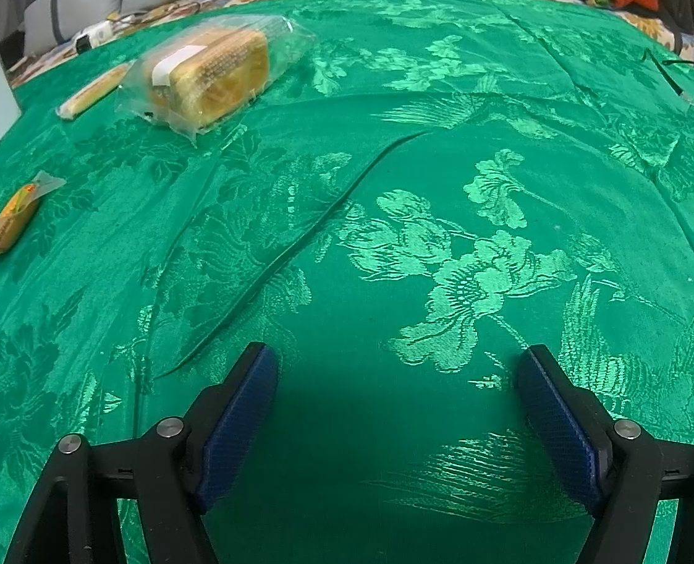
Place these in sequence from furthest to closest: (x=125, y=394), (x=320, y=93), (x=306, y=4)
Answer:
1. (x=306, y=4)
2. (x=320, y=93)
3. (x=125, y=394)

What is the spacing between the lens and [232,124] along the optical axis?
207 millimetres

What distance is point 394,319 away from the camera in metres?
0.127

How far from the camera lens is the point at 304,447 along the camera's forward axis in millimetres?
106

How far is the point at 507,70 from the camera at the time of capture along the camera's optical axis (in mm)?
223

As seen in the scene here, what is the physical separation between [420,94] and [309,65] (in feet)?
0.318

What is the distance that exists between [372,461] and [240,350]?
0.186ft

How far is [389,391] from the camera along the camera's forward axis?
11.4 cm

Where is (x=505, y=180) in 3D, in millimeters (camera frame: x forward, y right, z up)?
(158, 71, 45)

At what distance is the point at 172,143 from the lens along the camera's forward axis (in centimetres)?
20.6

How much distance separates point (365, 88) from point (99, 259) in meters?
0.183

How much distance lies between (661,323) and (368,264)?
11.8 cm

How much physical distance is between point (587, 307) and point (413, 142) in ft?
0.374

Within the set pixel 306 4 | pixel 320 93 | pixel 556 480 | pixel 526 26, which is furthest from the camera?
pixel 306 4

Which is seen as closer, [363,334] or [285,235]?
[363,334]

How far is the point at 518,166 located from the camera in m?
0.162

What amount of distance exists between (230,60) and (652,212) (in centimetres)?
24.3

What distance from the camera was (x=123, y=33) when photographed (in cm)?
75.1

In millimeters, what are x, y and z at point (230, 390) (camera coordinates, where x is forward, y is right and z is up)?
(90, -30, -27)

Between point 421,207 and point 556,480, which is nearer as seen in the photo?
point 556,480

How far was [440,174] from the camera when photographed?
164 millimetres

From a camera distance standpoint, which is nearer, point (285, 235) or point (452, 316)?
point (452, 316)

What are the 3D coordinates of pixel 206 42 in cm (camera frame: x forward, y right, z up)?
(18.6, -9.0, 14.1)
